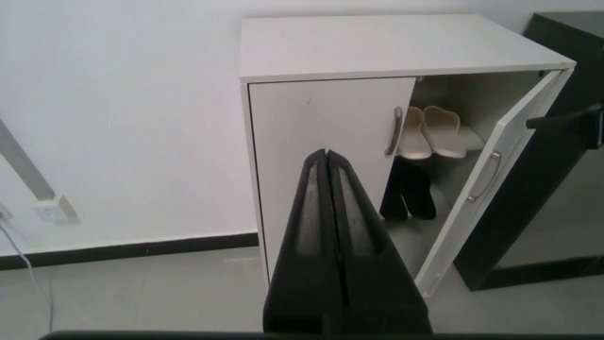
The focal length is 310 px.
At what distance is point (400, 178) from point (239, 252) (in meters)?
0.626

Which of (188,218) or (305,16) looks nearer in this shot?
(305,16)

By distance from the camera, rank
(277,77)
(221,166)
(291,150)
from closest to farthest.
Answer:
(277,77)
(291,150)
(221,166)

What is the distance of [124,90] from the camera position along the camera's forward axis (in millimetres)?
711

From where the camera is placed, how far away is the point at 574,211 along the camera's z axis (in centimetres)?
81.3

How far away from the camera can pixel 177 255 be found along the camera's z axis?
1115 mm

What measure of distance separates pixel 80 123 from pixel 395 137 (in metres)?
0.732

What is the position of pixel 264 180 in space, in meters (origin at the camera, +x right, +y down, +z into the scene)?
(-0.064, 0.014, 0.547)

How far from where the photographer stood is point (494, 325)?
3.298ft

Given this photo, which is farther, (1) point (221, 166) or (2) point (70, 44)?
(1) point (221, 166)

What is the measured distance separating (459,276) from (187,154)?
1001 millimetres

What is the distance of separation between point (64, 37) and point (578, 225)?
135.6 cm

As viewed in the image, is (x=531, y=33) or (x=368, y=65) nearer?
(x=368, y=65)

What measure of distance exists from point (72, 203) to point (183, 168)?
0.360 metres

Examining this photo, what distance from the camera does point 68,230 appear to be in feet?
3.249

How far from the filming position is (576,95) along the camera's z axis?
0.641 metres

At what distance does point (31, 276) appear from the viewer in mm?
1044

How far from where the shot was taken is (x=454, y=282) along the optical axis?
1.088 m

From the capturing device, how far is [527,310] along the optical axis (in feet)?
3.413

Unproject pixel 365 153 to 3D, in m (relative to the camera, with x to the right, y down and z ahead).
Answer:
(0.114, -0.035, 0.550)

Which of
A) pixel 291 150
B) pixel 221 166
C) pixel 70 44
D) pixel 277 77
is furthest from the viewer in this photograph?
pixel 221 166

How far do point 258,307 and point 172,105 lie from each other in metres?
0.672

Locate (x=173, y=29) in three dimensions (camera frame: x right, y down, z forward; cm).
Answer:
(-26.6, -29.7, 64.3)
